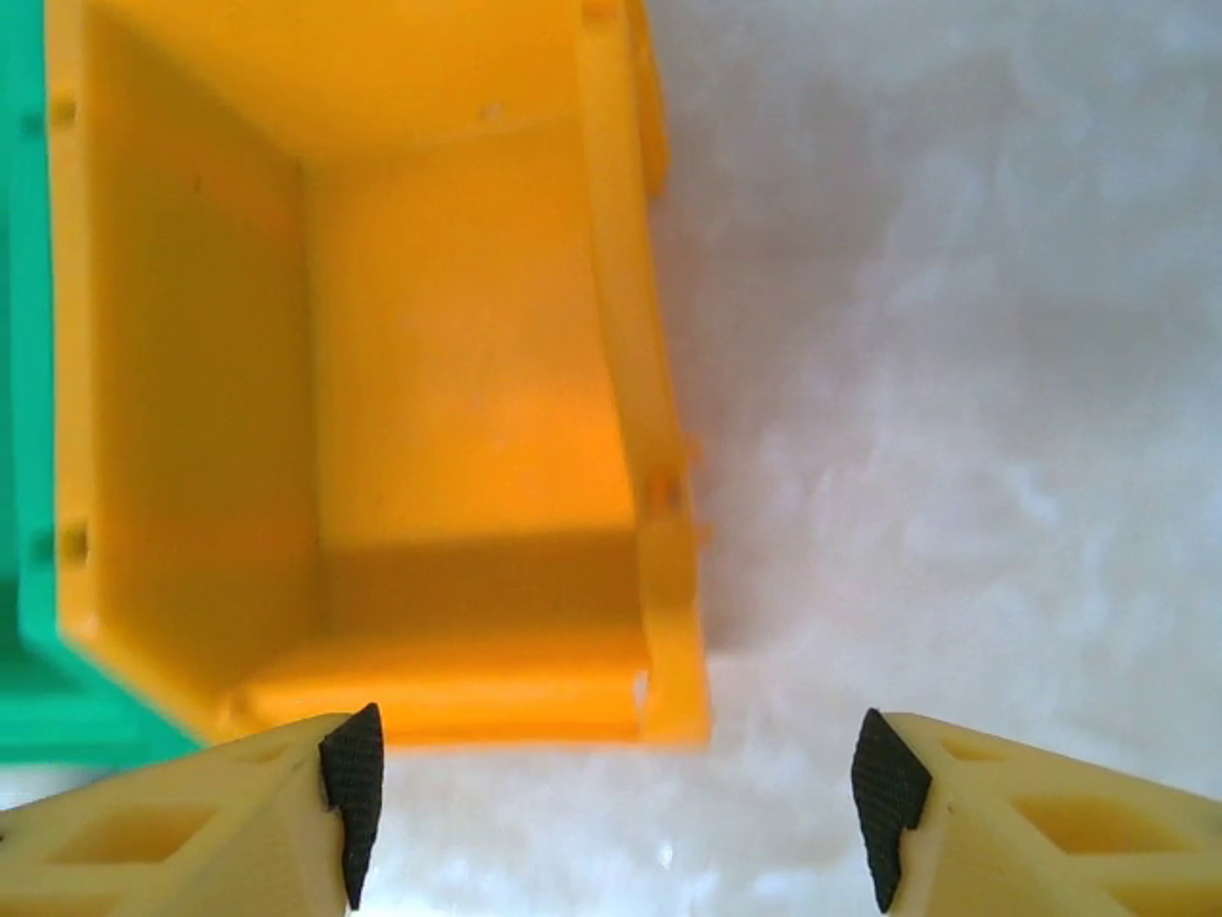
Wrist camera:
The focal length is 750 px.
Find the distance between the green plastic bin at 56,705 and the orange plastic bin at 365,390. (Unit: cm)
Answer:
11.1 cm
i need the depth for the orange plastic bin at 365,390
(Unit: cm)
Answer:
22.0 cm
